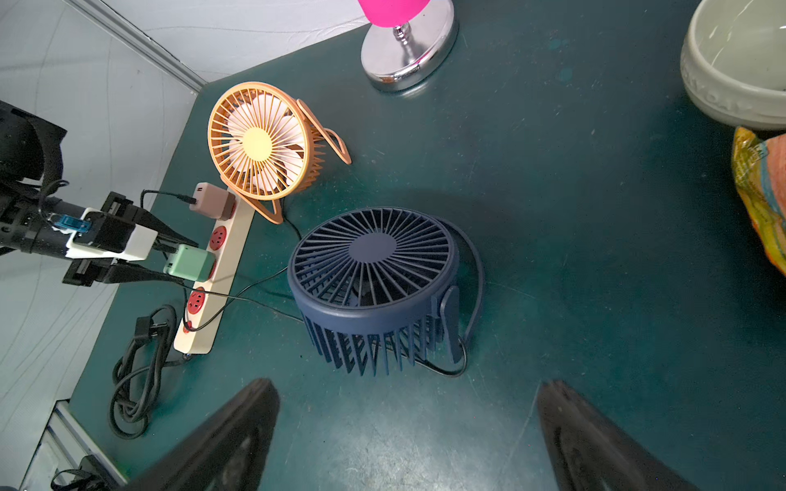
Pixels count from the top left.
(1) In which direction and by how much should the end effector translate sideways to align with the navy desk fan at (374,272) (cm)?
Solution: Something like 2.0 cm left.
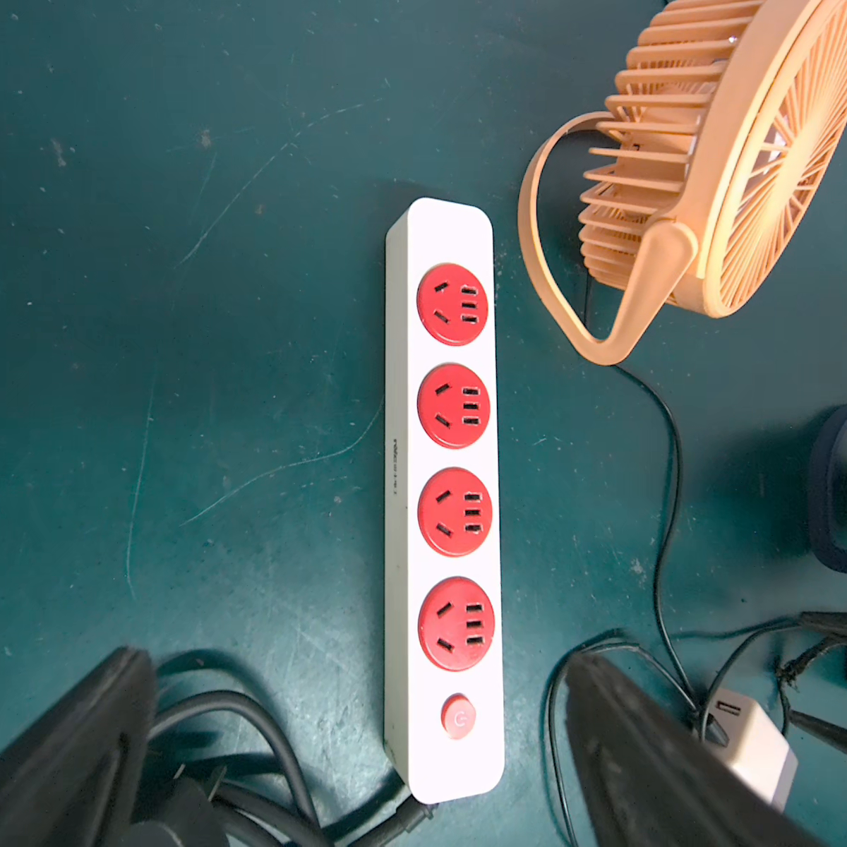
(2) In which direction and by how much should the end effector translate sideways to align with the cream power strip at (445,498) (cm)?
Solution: Something like 3.6 cm right.
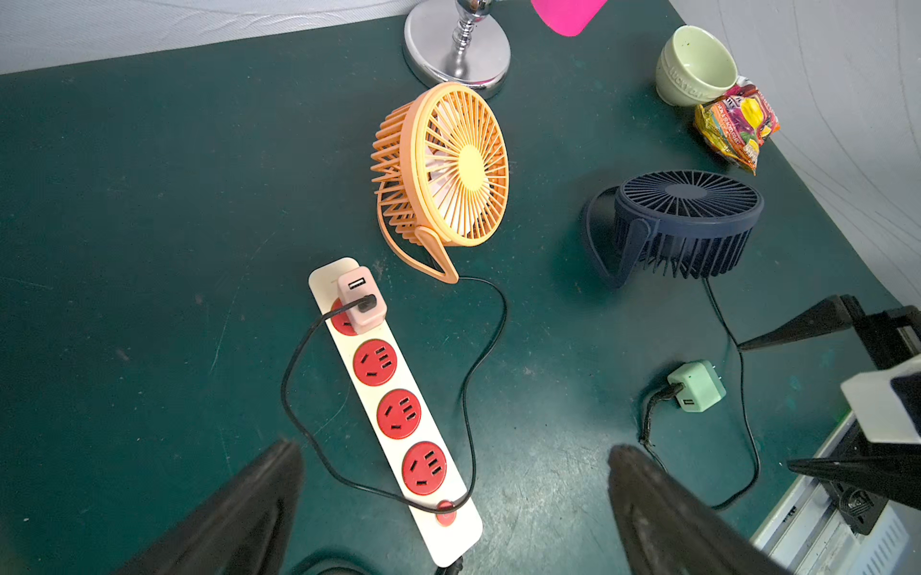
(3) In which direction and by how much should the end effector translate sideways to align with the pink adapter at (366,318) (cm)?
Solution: Something like 6.5 cm left.
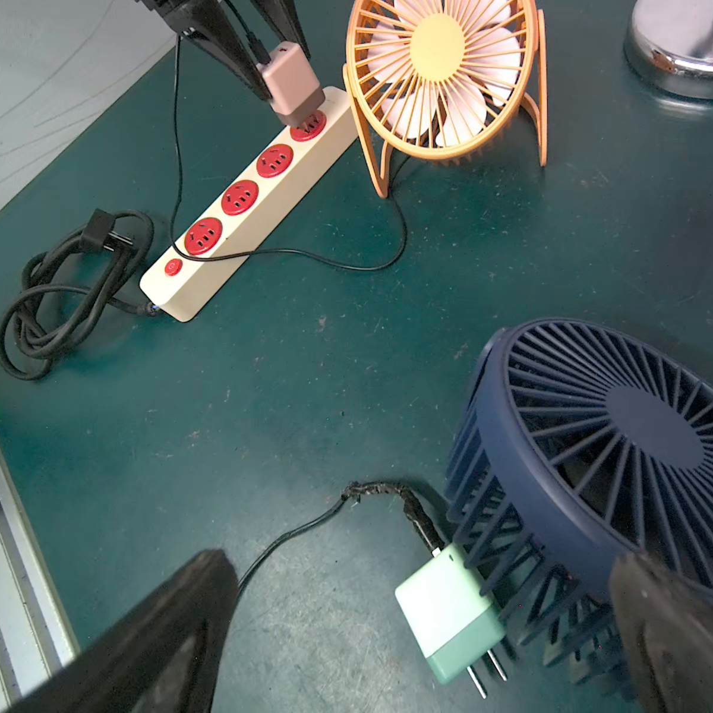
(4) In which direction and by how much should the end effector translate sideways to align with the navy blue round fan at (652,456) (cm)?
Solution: Something like 8.5 cm right.
